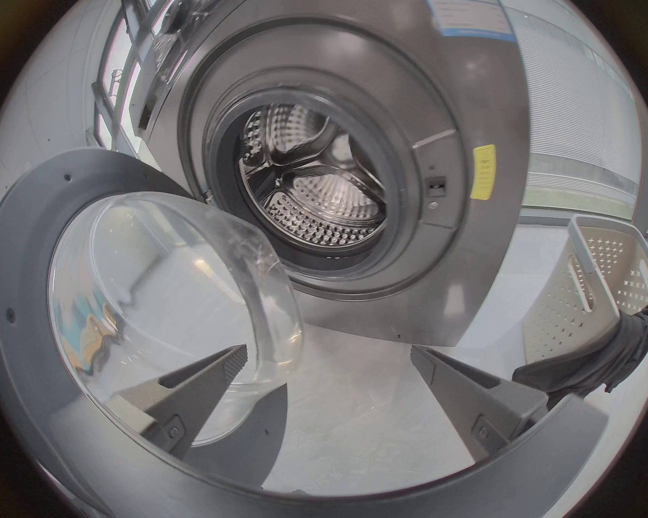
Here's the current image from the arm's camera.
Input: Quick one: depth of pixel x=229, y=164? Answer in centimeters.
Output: 25.9 centimeters
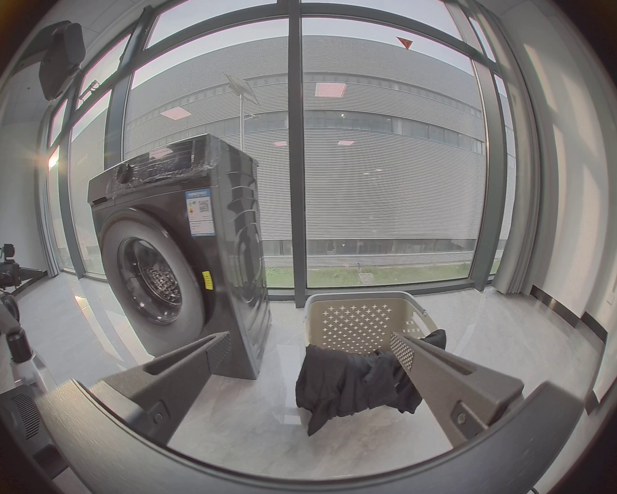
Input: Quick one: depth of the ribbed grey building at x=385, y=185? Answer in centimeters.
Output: 97.0 centimeters
